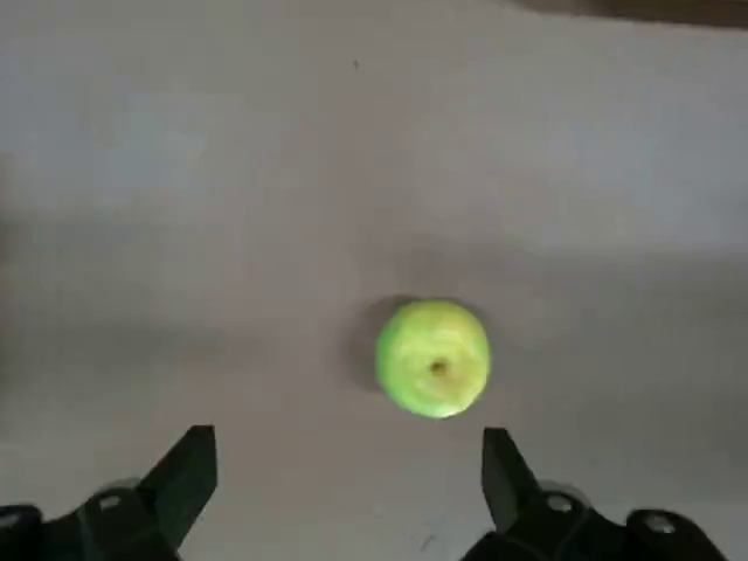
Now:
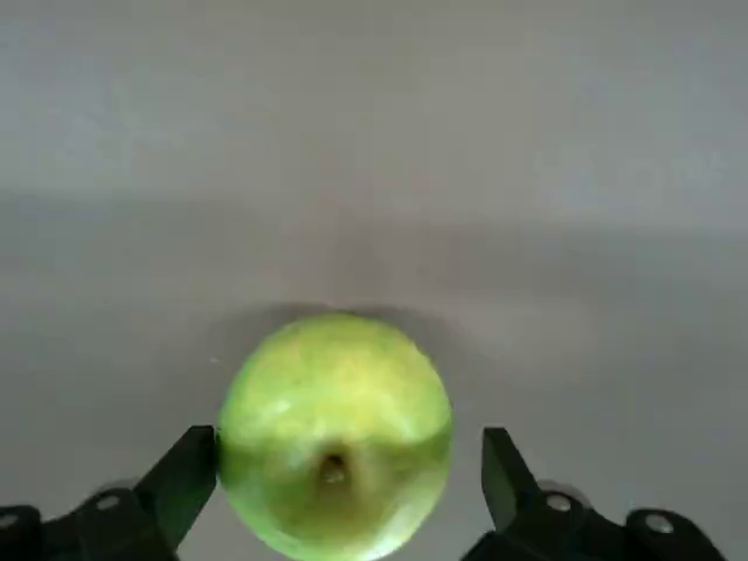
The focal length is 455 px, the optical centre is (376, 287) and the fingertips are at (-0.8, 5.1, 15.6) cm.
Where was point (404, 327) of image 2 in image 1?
[466, 306]
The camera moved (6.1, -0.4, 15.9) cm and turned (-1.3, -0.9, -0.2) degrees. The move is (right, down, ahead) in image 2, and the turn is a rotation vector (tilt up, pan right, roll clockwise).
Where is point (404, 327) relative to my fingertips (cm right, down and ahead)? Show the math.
In image 1: (466, 306)
Lens distortion: small
With the camera's turn undone = (466, 306) rotated by (1.3, 0.9, 0.2) degrees = (473, 296)
Shift in x = 473 - 404 = 69 px
Pixels from centre = 473 - 376 = 97 px
Depth = (focal length * move right - pixels from centre * move ahead) / shift = (455 * 6.1 - 97 * 15.9) / 69 = (2775.5 - 1542.3) / 69 = 1233.2 / 69 = 17.9 cm
Right of the camera = (x - centre x) * depth / focal length = (404 - 376) * 17.9 / 455 = 1.1 cm
Down from the camera = (y - centre y) * depth / focal length = (327 - 287) * 17.9 / 455 = 1.6 cm
From the fingertips = (right, down, depth) - fingertips = (1.1, 1.6, 17.9) - (-0.8, 5.1, 15.6) = (1.9, -3.5, 2.3) cm
Between the fingers? no
